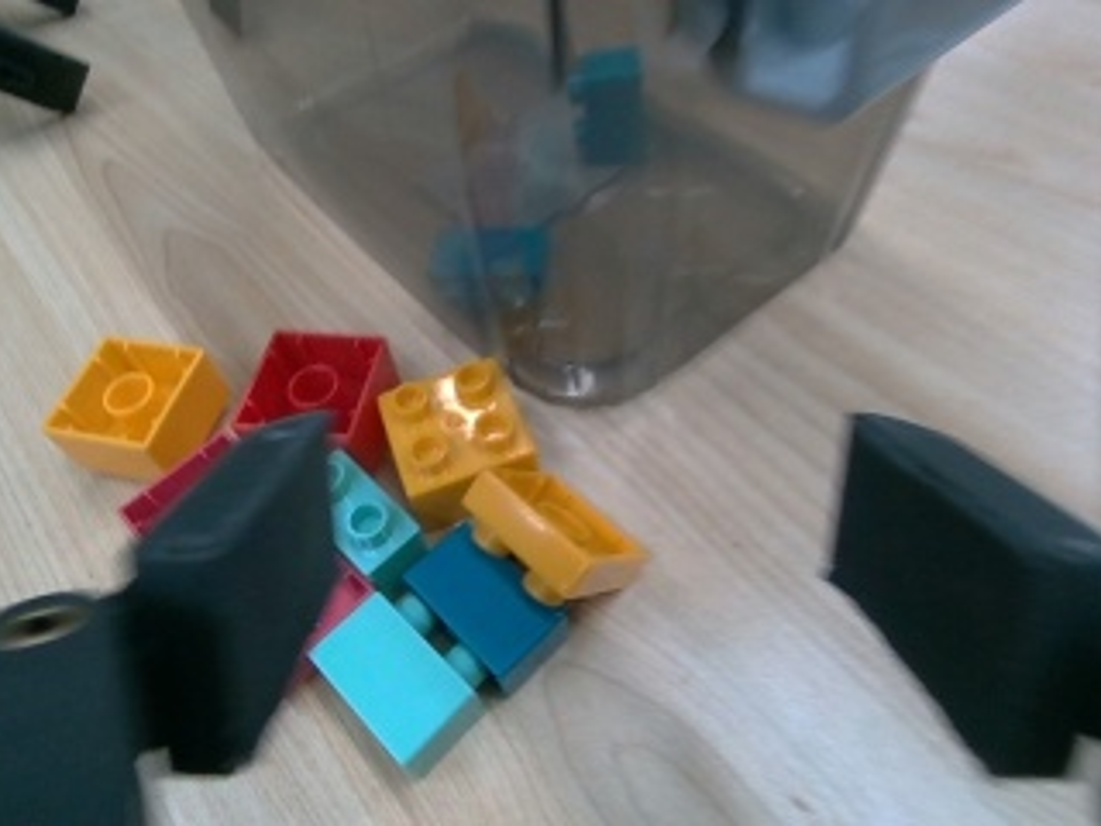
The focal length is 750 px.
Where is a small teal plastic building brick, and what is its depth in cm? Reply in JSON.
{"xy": [462, 579], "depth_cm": 15.8}
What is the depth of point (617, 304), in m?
0.161
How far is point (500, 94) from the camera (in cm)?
11.3
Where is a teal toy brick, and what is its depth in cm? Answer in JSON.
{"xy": [411, 700], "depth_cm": 14.6}
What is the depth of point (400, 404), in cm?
18.2
